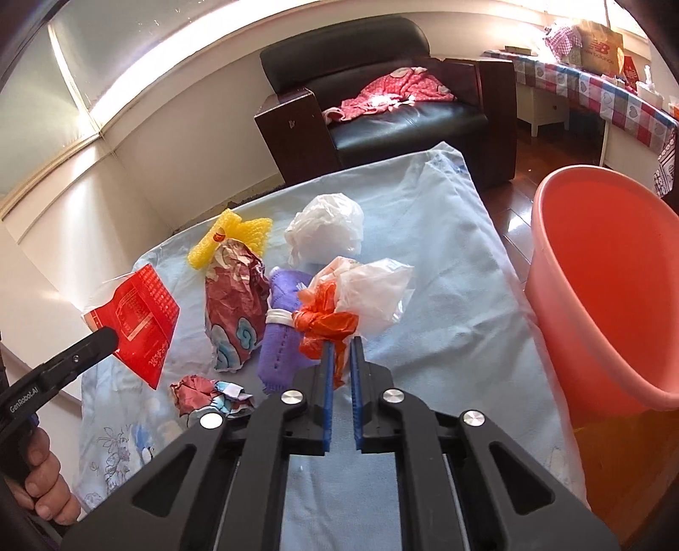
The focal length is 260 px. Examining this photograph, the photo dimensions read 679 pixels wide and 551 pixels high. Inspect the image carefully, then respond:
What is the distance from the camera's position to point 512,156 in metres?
0.811

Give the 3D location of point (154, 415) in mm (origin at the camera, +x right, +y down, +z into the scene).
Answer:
(-180, 131, 179)

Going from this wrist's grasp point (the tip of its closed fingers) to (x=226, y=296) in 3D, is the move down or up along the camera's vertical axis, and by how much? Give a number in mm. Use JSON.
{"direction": "up", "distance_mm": 23}

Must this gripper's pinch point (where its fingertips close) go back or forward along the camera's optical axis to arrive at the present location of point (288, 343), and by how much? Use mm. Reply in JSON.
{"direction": "forward", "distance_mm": 29}

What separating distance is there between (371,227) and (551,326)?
0.581 ft

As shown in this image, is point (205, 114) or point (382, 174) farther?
point (205, 114)

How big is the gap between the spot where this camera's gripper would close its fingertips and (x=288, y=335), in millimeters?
46

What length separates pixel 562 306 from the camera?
0.104 metres

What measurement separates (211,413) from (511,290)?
0.173 meters

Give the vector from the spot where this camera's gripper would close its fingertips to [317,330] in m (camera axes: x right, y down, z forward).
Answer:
(-0.013, -0.011, -0.003)

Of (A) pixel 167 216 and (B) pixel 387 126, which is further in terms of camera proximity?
(A) pixel 167 216

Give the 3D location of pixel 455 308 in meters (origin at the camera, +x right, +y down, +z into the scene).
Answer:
(0.074, 0.019, 0.158)

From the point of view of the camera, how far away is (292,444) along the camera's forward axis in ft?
0.218

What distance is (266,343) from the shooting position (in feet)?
0.521

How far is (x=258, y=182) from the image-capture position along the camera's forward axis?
1.491m

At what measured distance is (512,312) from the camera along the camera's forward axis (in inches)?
5.31

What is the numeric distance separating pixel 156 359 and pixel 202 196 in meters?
1.586

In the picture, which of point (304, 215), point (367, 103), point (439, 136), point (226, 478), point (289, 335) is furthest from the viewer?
point (367, 103)

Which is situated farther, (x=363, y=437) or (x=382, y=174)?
(x=382, y=174)

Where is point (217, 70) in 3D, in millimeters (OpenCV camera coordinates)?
(-628, -1070, 903)

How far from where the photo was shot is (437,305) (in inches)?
6.46

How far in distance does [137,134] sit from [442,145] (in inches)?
63.51

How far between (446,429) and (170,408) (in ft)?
0.756

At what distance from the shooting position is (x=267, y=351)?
155 millimetres

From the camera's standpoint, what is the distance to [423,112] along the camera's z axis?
75.6 centimetres

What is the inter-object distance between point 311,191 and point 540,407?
0.988 feet

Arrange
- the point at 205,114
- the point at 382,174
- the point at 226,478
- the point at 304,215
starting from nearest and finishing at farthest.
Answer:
the point at 226,478, the point at 304,215, the point at 382,174, the point at 205,114
